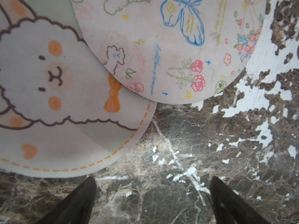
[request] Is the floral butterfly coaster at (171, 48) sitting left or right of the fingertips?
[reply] Looks like right.
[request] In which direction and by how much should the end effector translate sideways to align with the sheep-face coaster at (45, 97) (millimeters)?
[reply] Estimate: 89 millimeters to the left.
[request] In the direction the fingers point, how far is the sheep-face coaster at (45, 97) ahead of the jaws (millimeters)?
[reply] 35 millimeters along the approach axis.
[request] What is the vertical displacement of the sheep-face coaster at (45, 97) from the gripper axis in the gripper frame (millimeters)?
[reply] Estimate: 51 millimeters up.
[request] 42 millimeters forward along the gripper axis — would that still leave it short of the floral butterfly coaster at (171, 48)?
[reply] yes
